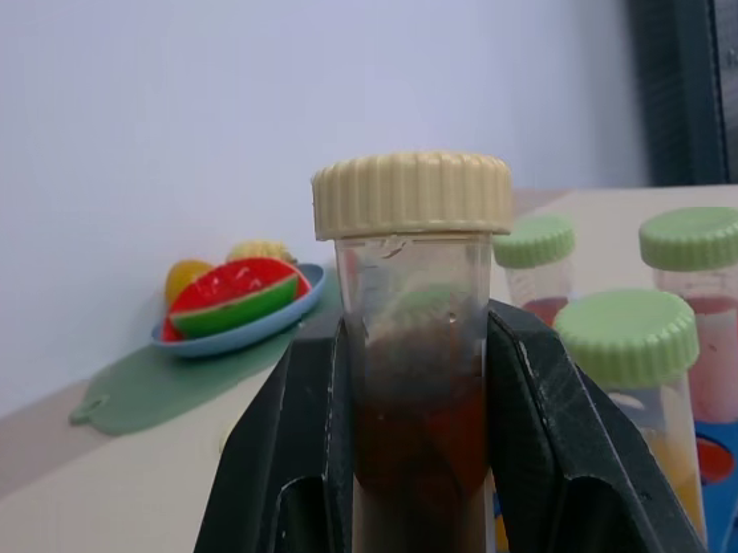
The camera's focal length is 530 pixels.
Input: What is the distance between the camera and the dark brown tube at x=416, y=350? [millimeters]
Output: I'd say 79 mm.
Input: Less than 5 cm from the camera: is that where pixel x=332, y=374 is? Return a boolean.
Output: False
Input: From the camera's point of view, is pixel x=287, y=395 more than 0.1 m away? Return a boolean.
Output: False
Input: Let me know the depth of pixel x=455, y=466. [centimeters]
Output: 8.1 cm, roughly.
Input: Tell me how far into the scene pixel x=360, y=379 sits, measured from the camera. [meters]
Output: 0.083 m, roughly.
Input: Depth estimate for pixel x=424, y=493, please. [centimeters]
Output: 8.2 cm.
